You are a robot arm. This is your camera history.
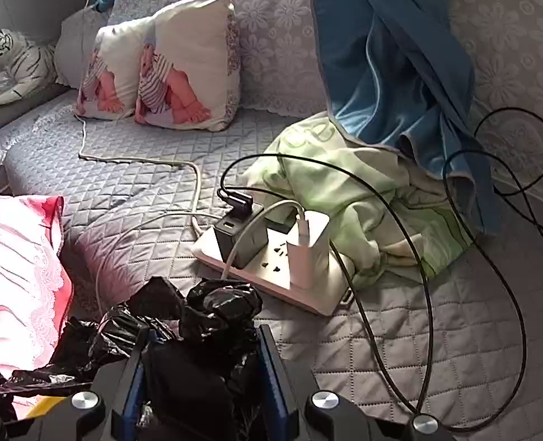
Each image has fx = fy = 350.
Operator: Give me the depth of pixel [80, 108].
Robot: 1.140m
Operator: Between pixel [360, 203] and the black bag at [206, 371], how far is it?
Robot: 0.344m
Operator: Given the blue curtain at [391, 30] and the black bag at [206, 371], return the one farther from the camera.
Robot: the blue curtain
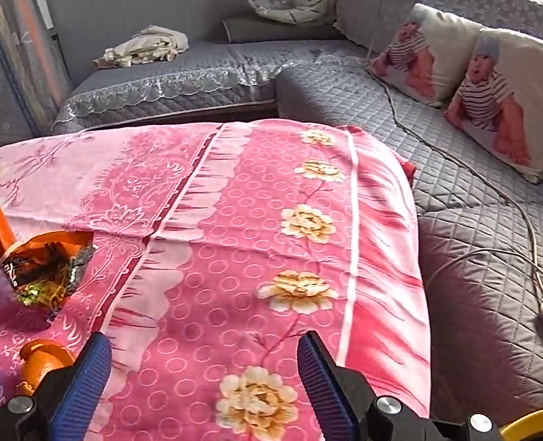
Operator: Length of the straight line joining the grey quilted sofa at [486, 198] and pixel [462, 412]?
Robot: 0.413m
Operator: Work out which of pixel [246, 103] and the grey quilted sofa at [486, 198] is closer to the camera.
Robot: the grey quilted sofa at [486, 198]
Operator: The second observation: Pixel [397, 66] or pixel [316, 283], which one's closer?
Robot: pixel [316, 283]
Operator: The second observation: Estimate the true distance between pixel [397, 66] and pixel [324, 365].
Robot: 1.235m
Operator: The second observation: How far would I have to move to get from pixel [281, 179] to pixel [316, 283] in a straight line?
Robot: 0.141m
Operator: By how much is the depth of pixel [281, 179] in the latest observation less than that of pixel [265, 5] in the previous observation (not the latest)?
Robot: 0.405m
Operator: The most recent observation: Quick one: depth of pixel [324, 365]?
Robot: 0.097m
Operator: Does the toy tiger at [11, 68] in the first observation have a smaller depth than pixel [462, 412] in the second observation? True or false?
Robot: false
